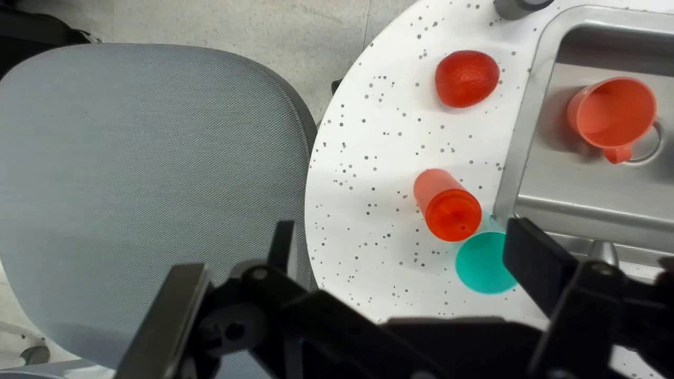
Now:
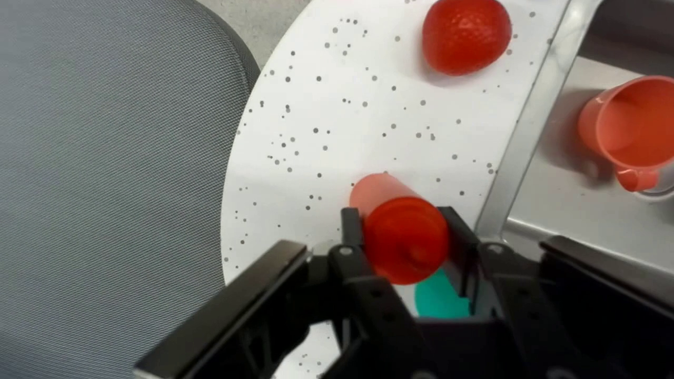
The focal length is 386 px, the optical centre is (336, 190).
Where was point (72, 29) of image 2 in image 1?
[160, 98]
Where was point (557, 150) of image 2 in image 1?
[553, 137]
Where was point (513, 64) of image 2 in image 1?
[505, 90]
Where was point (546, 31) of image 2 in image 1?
[526, 64]
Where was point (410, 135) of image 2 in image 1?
[436, 151]
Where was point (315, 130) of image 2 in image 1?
[365, 157]
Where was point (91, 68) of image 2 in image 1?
[179, 126]
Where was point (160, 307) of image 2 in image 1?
hidden
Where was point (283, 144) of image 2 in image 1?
[344, 170]
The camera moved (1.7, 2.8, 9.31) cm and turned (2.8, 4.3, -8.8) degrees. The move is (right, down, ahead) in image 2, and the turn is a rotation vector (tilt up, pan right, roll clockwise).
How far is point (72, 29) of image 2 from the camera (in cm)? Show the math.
Same point in image 1: (160, 98)
Lens distortion: small
Corrected for the turn = (160, 98) rotated by (-2.8, -4.3, 8.8) degrees = (142, 86)
Shift in x = 142 - 72 = 70 px
Pixels from centre = 142 - 336 = -194 px
Depth = (focal length * move right - pixels from centre * move ahead) / shift = (386 * 1.7 - (-194) * 9.31) / 70 = (656.2 - (-1806.14)) / 70 = 2462.34 / 70 = 35.2 cm
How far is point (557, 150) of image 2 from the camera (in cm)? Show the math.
Same point in image 1: (553, 137)
Lens distortion: small
Corrected for the turn = (553, 137) rotated by (-2.8, -4.3, 8.8) degrees = (520, 188)
Shift in y = 188 - 150 = 38 px
Pixels from centre = 188 - 190 = -2 px
Depth = (focal length * move down - pixels from centre * move ahead) / shift = (386 * 2.8 - (-2) * 9.31) / 38 = (1080.8 - (-18.62)) / 38 = 1099.42 / 38 = 28.9 cm
